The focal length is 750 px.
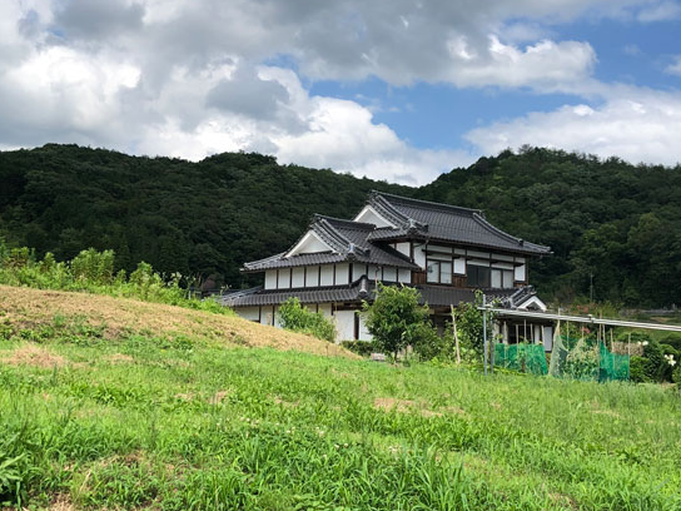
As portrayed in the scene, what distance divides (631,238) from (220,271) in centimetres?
2407

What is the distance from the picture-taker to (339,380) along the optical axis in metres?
8.35

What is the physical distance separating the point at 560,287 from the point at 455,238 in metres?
14.4

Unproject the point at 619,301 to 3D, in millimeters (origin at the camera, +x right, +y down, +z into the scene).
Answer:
(15987, 2652, 43183)

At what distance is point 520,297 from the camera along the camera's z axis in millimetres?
31701

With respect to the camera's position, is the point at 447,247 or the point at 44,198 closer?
the point at 447,247

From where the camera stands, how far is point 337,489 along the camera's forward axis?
3.59 meters

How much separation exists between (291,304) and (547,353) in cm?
686

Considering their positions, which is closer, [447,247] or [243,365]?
[243,365]

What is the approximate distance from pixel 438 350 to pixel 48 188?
3110 cm

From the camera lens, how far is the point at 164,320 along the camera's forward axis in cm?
1235

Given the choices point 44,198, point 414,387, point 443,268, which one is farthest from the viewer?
point 44,198

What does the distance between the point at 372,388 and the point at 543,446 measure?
2.91 metres

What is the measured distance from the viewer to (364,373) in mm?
9666

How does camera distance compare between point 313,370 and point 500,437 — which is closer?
point 500,437

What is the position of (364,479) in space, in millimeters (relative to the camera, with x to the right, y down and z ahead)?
(123, 1138, 3769)

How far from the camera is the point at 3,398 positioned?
16.3ft

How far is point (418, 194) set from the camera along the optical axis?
51465mm

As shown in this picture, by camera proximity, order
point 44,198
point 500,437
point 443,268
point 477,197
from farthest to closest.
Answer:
point 477,197, point 44,198, point 443,268, point 500,437

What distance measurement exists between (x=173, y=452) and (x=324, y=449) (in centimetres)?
88

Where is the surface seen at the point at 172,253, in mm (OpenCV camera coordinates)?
(-8048, -72, 35627)

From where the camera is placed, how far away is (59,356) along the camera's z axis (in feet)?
25.7

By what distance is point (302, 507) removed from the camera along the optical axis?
339 cm
